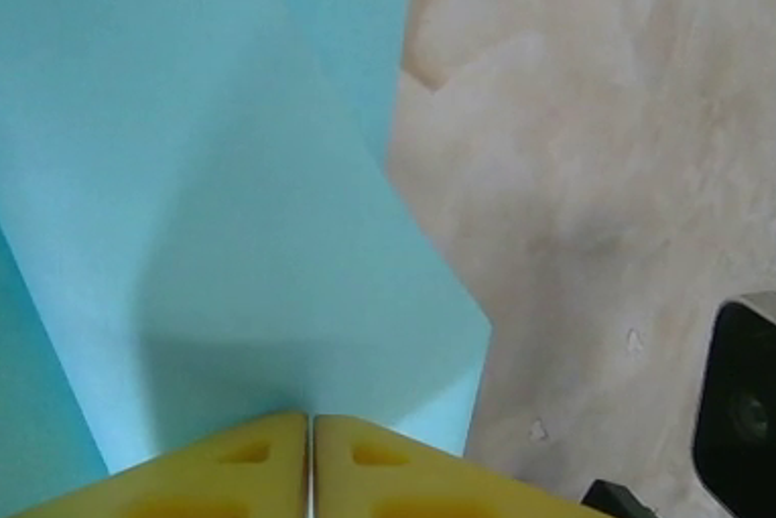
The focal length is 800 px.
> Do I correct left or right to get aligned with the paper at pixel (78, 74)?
left
